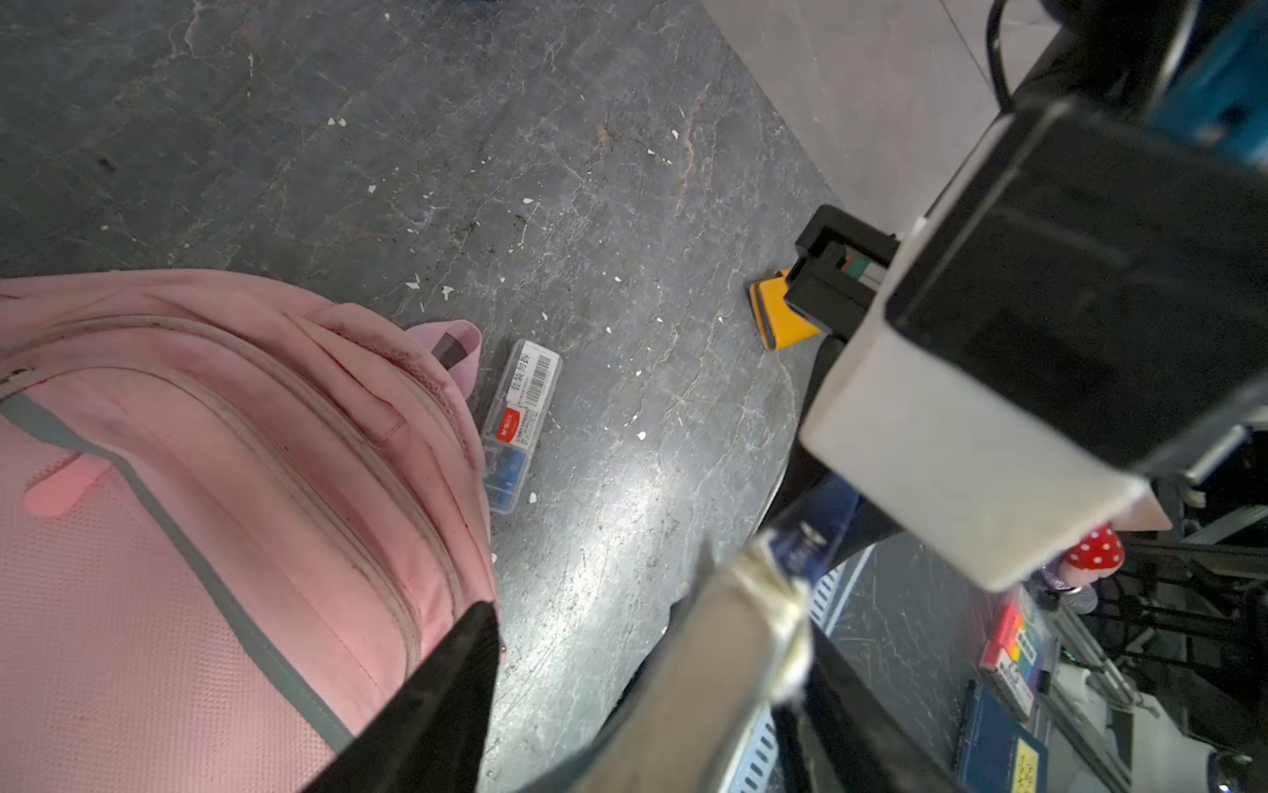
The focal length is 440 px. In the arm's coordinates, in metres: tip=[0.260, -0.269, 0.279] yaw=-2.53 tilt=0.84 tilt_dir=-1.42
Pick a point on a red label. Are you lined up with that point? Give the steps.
Red label: at (508, 425)
Going straight down, the gripper lands at: (481, 553)
Gap right in the image ≈ 0.021 m
Gap up in the image ≈ 0.082 m
Image right, in the arm's axes = (cos(yaw), sin(yaw)) = (cos(-2.53), sin(-2.53)) = (-0.819, -0.574)
Image up, in the arm's axes = (-sin(yaw), cos(yaw)) = (0.574, -0.819)
Move = gap right × image right + gap up × image up = 0.021 × (-0.819, -0.574) + 0.082 × (0.574, -0.819) = (0.030, -0.079) m
New position = tip + move = (0.260, -0.269) + (0.030, -0.079) = (0.290, -0.348) m
Distance to move = √(0.030² + (-0.079)²) = 0.085 m
Lined up (within 0.02 m)? 0.085 ≥ 0.02, so no
